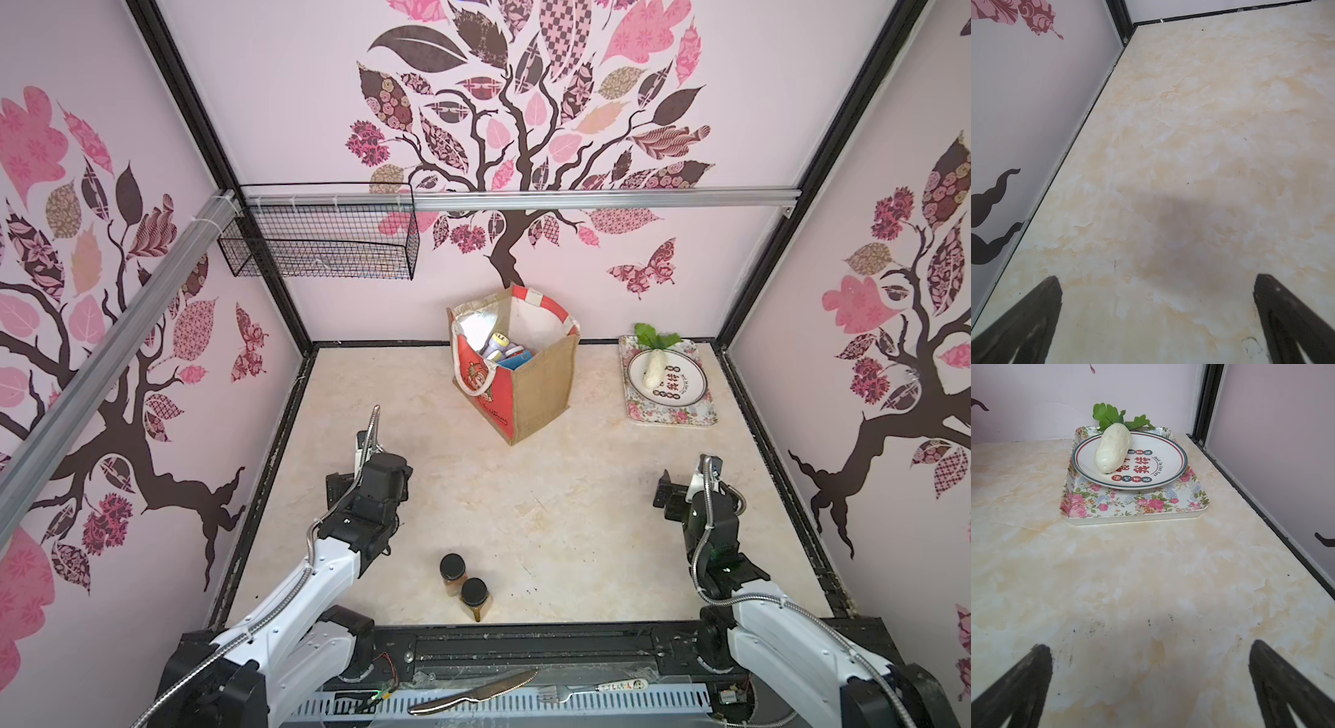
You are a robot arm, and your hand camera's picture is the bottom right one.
Input: The floral tray at column 1134, row 505: how far in front of the fingers, along the direction the hand points? Tell me briefly.
Output: Roughly 0.240 metres ahead of the tips.
Input: From the fingertips, how far forward (along the gripper axis) is the plate at column 1159, row 468? Tell me briefly.
Output: About 0.330 metres, forward only.
Input: sideways and vertical correction to aim the gripper at the white radish at column 1112, row 449? Answer in a sentence.
Output: That's 0.064 metres to the left and 0.062 metres up.
